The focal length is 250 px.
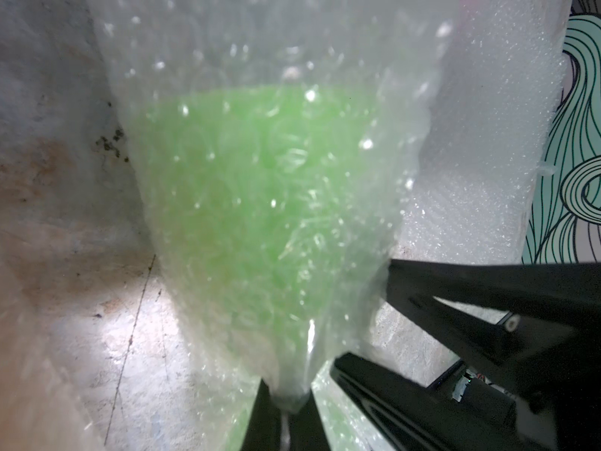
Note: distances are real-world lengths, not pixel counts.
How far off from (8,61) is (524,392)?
23.4 cm

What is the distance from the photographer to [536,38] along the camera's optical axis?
1.184ft

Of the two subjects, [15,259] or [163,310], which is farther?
[163,310]

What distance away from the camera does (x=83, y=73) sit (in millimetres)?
90

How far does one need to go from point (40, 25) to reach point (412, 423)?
0.172m

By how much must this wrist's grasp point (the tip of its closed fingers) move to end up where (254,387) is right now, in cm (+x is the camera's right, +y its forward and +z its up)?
(-2.3, 7.0, -4.9)

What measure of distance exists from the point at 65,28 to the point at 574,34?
2.300ft

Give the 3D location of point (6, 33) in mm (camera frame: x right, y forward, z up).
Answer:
(-99, 77, 60)

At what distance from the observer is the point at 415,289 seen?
0.366ft

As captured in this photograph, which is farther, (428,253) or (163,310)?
(428,253)

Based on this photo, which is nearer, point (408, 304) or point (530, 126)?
point (408, 304)

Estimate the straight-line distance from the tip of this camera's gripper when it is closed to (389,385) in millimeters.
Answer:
38

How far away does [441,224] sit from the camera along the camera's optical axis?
11.32 inches

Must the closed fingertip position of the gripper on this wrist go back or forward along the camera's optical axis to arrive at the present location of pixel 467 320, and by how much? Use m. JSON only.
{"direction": "forward", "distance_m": 0.025}

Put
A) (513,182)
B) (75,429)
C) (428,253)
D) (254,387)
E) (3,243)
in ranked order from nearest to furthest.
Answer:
(3,243) < (75,429) < (254,387) < (428,253) < (513,182)

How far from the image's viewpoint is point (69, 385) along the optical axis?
103 mm

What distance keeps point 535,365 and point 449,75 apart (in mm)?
232

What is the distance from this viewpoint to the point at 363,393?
89 mm

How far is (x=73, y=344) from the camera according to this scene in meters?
0.102

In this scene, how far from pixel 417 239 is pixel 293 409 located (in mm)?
227

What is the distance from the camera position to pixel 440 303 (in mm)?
118

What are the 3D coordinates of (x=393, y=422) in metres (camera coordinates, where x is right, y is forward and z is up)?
(0.030, 0.086, -0.061)

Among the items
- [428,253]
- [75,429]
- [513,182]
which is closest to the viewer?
[75,429]

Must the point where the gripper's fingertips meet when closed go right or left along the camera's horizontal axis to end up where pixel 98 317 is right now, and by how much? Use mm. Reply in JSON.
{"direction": "left", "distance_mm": 83}

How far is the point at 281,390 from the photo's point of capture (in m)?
0.077

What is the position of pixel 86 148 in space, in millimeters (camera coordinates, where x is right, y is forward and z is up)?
(-86, 95, 29)

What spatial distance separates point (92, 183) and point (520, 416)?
0.204 m
